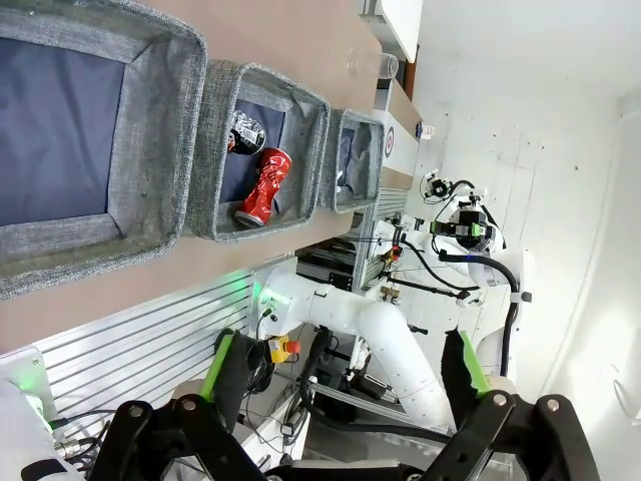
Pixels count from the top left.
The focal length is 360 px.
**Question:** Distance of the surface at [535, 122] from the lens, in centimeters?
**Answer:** 285.9 centimeters

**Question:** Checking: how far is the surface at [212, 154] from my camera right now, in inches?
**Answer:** 15.2 inches

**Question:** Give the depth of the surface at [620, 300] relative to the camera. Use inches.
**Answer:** 85.5 inches

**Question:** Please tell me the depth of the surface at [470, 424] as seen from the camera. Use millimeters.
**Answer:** 86 millimeters

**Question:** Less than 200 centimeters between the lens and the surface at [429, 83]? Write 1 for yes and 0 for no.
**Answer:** 0

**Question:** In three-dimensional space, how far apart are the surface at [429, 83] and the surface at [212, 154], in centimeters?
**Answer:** 337.0 centimeters

